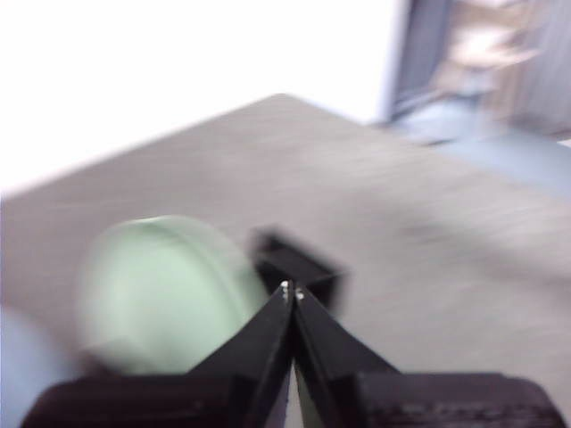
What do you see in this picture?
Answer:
I see a dark gripper at the bottom edge, a pale green rounded object and a small dark blocky object on a grey surface, all quite blurry beyond the gripper.
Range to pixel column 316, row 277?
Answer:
0.459m
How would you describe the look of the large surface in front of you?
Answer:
It is grey with soft, blurry mottling in lighter and darker patches.
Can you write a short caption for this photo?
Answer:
A blurry wrist-camera view of a gripper reaching over a grey surface.
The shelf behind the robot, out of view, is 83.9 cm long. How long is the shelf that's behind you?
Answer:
The shelf is 83.9 cm long.
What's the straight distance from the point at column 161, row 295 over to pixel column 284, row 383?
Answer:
0.290m
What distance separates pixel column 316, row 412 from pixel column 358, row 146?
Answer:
0.798m
